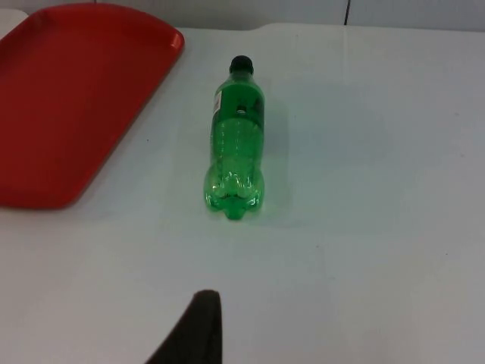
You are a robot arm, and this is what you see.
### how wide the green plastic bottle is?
5.6 centimeters

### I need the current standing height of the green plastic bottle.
6.0 centimeters

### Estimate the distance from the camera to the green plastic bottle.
44.9 centimeters

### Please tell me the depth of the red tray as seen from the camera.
63.7 centimeters

